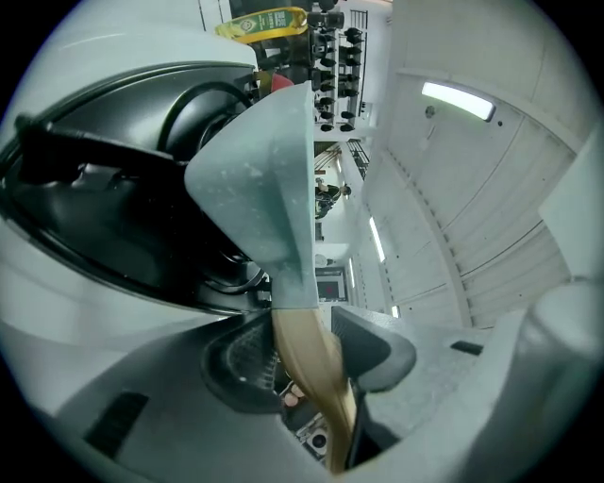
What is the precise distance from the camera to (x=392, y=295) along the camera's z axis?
295.8cm

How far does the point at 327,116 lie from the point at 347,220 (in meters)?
3.29

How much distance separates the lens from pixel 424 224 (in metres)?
1.82

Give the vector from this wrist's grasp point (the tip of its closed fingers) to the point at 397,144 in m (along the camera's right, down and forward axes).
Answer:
(2.107, -2.171, 2.400)

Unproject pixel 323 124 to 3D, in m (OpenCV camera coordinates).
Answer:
(0.375, -2.168, 2.272)

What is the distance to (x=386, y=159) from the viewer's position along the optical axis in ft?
9.06

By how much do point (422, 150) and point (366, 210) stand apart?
9.217ft

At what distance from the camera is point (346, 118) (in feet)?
6.96

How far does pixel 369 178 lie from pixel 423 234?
7.854 feet

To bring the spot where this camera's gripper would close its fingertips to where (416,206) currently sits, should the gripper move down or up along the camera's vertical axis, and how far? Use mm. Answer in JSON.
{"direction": "up", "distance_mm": 599}

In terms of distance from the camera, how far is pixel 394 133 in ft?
8.32

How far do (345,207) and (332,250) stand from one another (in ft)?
5.20

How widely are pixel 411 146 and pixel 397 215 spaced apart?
1467 millimetres

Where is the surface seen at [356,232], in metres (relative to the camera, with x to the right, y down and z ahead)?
(1.769, -0.215, 4.609)

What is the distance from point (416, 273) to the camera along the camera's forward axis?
2.20 metres

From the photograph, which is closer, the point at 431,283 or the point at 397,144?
the point at 431,283

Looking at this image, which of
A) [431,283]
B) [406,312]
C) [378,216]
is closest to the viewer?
[431,283]

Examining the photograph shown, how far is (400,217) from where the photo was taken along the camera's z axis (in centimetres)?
270.0

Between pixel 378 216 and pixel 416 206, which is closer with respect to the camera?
pixel 416 206

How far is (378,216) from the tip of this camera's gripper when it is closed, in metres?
4.20

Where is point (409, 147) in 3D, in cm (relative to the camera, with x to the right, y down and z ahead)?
(209.0, -181.3, 215.2)

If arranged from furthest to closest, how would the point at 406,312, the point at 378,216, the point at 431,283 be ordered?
the point at 378,216 → the point at 406,312 → the point at 431,283

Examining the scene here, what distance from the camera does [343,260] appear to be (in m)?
4.98

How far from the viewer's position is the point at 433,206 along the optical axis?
1.77 meters

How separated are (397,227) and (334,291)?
3.00 m
